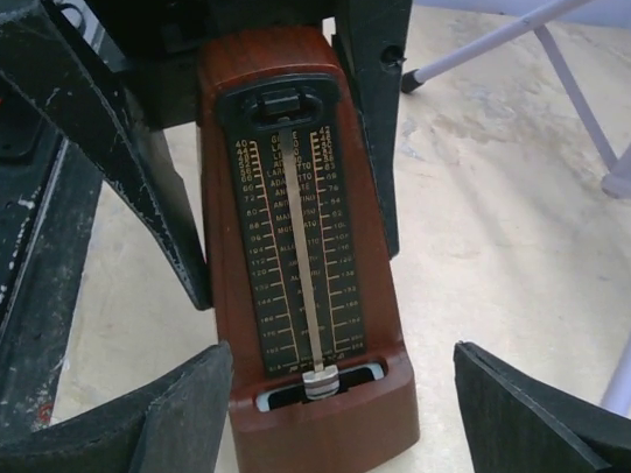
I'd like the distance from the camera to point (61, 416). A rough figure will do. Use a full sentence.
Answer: The picture puts point (61, 416) at a depth of 10 inches.
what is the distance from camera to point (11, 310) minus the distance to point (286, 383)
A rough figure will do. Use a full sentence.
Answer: Along the optical axis, point (11, 310) lies beyond point (286, 383) by 4 inches.
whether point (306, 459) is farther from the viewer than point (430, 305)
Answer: No
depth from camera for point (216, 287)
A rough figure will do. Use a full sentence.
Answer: The estimated depth of point (216, 287) from the camera is 7 inches.
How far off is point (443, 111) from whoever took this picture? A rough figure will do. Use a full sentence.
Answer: The camera is separated from point (443, 111) by 20 inches.
